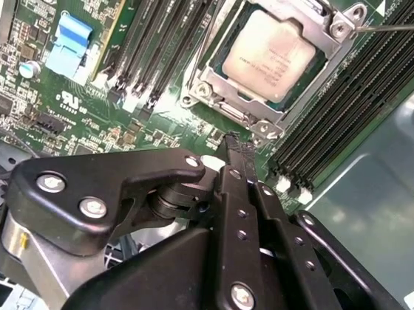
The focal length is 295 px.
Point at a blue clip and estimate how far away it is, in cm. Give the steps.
Position in the image: (70, 42)
Edge pixels: (60, 74), (78, 19)
Apparent size = √((78 - 60)² + (74 - 19)²) = 58 px
Physical size ≈ 3.2 cm
Distance = focal length · physical size / apparent size = 295 · 3.2 / 58 = 16.3 cm
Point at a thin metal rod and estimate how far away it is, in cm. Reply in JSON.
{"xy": [403, 28], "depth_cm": 13.0}
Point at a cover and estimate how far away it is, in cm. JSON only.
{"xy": [213, 71], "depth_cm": 17.3}
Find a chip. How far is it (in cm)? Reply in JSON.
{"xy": [270, 53], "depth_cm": 16.6}
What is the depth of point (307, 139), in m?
0.20
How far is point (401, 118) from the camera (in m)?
0.19
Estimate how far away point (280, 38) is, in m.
0.16
